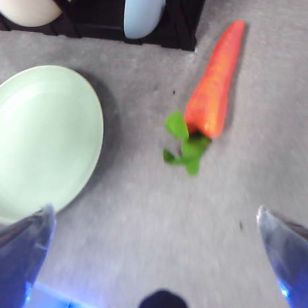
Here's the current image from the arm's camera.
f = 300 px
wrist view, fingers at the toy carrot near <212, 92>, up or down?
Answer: For the fingers to point right at the toy carrot near <212, 92>, the wrist-cam view says move up.
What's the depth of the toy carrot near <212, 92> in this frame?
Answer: Seen from the camera, the toy carrot near <212, 92> lies at a depth of 29.9 cm.
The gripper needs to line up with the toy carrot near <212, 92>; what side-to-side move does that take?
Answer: The lateral shift required before the jaws line up with the toy carrot near <212, 92> is 5.5 cm right.
